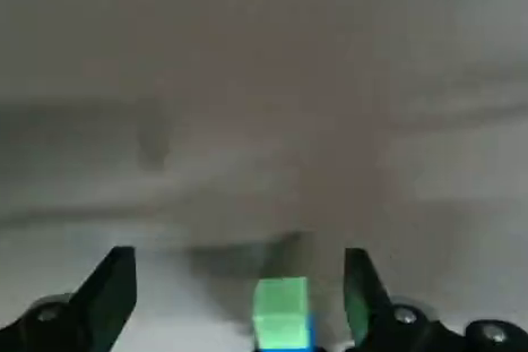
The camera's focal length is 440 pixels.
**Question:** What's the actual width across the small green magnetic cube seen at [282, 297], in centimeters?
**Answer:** 2

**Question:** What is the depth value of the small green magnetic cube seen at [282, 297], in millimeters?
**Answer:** 159

